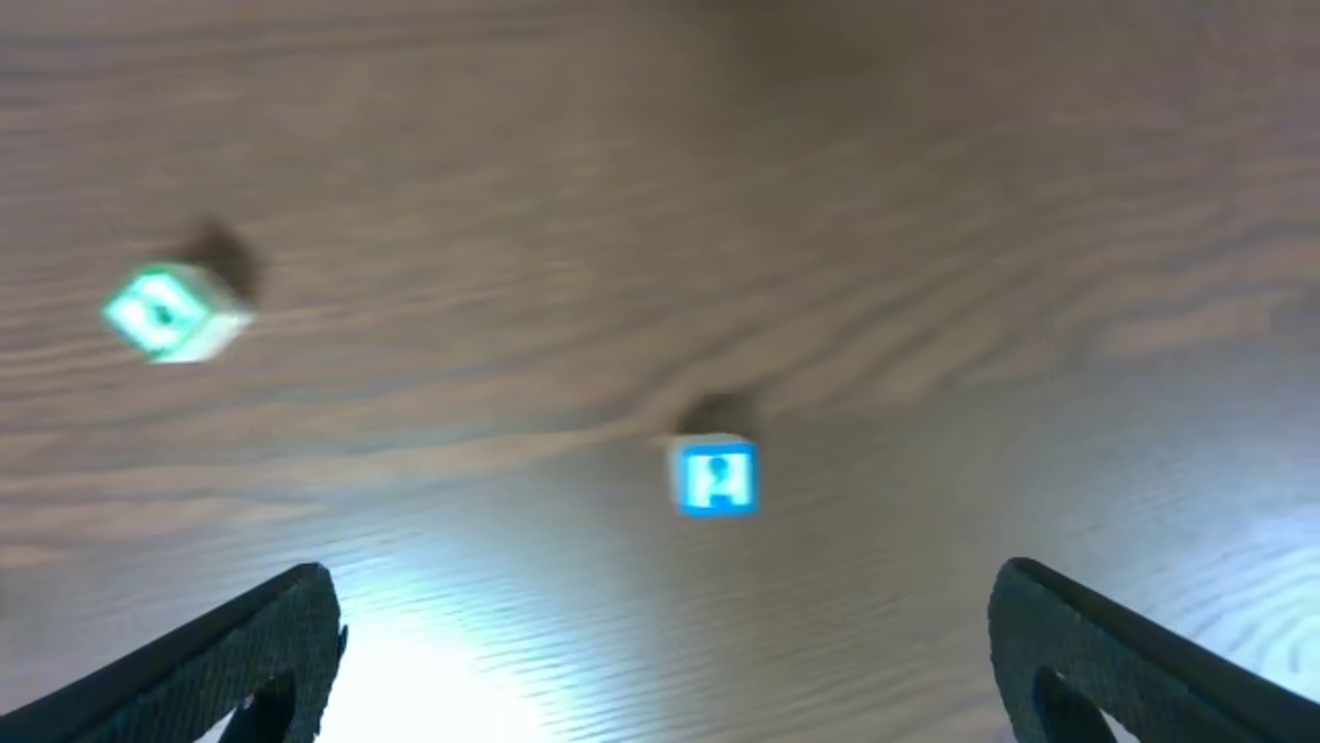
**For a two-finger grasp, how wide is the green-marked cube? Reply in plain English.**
Edge to edge, the green-marked cube spans 4.2 cm.

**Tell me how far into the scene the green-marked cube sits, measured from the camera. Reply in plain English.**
From the viewpoint of this photo, the green-marked cube is 25.6 cm away.

